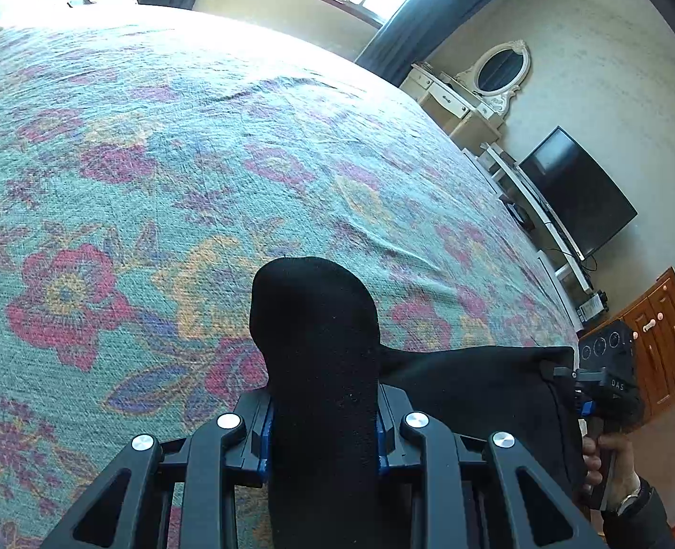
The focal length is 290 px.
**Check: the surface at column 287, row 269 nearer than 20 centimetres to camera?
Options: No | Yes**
Yes

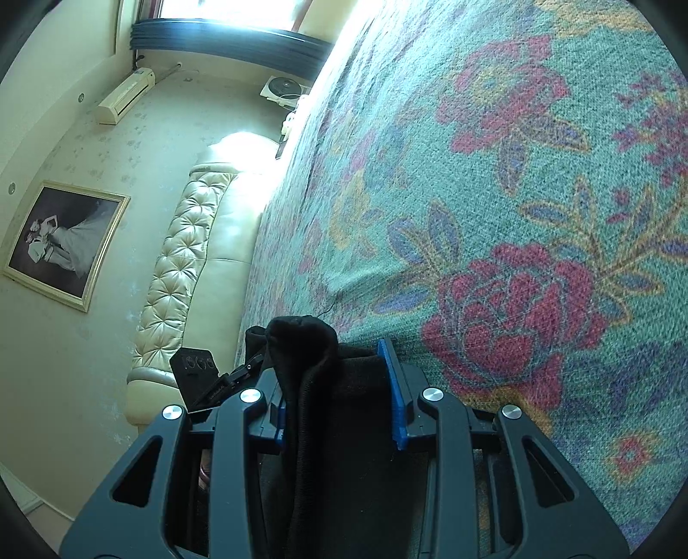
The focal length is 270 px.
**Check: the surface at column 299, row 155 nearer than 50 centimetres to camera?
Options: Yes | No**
No

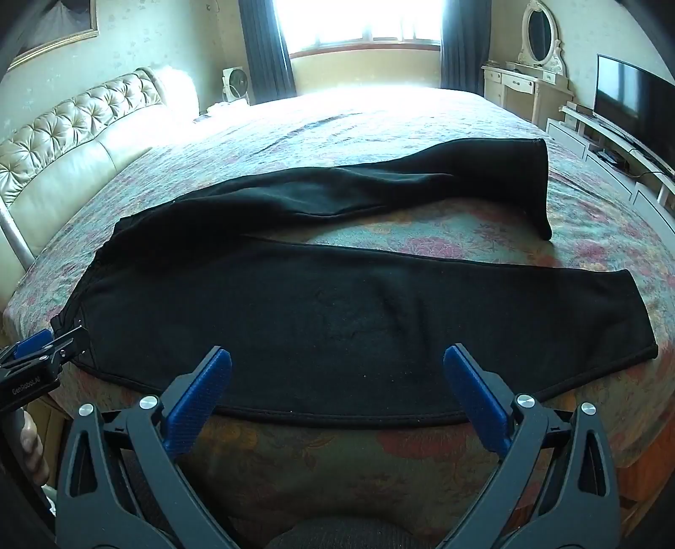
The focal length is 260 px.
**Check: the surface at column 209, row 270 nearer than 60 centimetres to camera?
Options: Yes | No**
Yes

